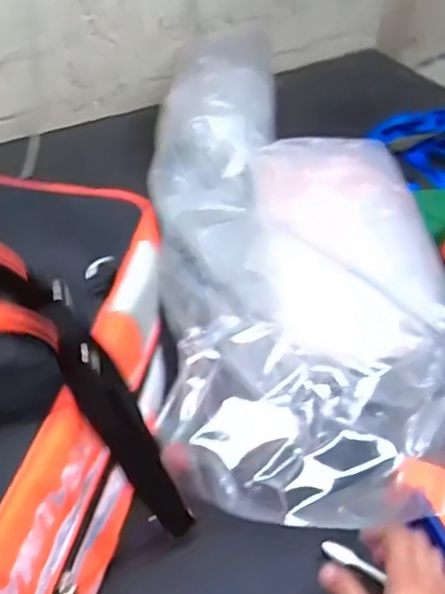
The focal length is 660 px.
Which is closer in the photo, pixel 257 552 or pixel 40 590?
pixel 40 590

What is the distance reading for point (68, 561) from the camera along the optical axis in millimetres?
457

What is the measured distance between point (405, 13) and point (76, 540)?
1.34m

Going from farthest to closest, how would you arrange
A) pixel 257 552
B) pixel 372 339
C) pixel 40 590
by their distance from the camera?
pixel 372 339, pixel 257 552, pixel 40 590

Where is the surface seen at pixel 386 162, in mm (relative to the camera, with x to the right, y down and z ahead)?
(241, -193, 1018)

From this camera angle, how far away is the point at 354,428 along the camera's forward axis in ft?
2.18

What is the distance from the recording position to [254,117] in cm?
113.0

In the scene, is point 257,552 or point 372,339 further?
point 372,339

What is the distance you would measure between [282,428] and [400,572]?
21.8cm

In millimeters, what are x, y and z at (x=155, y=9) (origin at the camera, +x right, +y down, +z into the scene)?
(-123, -508, 1260)

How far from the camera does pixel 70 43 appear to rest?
116.4 centimetres

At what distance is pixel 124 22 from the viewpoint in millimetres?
1176

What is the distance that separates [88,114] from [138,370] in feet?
2.62

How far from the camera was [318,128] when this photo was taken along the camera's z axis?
1544 mm

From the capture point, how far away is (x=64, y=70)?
1.17 metres

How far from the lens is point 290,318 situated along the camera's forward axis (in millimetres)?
800

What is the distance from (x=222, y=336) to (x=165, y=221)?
0.20 m

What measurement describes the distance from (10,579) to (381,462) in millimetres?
384

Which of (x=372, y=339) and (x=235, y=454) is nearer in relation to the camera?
(x=235, y=454)

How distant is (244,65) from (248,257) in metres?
0.47

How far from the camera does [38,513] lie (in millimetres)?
410

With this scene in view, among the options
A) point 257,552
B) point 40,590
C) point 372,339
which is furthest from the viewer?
point 372,339

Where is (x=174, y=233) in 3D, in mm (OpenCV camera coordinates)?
(-65, -81, 888)
